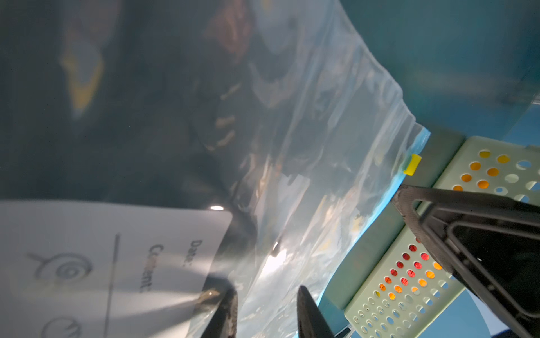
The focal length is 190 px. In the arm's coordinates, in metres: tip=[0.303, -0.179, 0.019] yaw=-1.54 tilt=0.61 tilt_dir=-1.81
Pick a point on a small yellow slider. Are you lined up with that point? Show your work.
Small yellow slider: at (412, 163)
Where the gripper would land if lowered straight down: (266, 290)
Error right in the picture ≈ 0.111 m
Error up in the picture ≈ 0.034 m
Picture right, in the arm's axes = (cos(yaw), sin(yaw)) = (cos(-1.54), sin(-1.54)) = (0.031, -1.000)
Picture up, in the arm's axes = (-sin(yaw), cos(yaw)) = (1.000, 0.031)
Move = error right × picture right + error up × picture up = 0.111 × (0.031, -1.000) + 0.034 × (1.000, 0.031) = (0.037, -0.110) m
New position = tip + move = (0.303, -0.179) + (0.037, -0.110) = (0.340, -0.289) m
Length of the move = √(0.037² + (-0.110)²) = 0.116 m
Lined up (within 0.02 m)? 0.116 ≥ 0.02, so no
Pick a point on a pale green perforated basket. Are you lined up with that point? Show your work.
Pale green perforated basket: at (380, 304)
Where the gripper would land if lowered straight down: (266, 290)
Error right in the picture ≈ 0.187 m
Error up in the picture ≈ -0.207 m
Picture right, in the arm's axes = (cos(yaw), sin(yaw)) = (cos(-1.54), sin(-1.54)) = (0.031, -1.000)
Picture up, in the arm's axes = (-sin(yaw), cos(yaw)) = (1.000, 0.031)
Move = error right × picture right + error up × picture up = 0.187 × (0.031, -1.000) + (-0.207) × (1.000, 0.031) = (-0.201, -0.193) m
New position = tip + move = (0.303, -0.179) + (-0.201, -0.193) = (0.102, -0.372) m
Length of the move = √((-0.201)² + (-0.193)²) = 0.279 m
Lined up (within 0.02 m)? 0.279 ≥ 0.02, so no
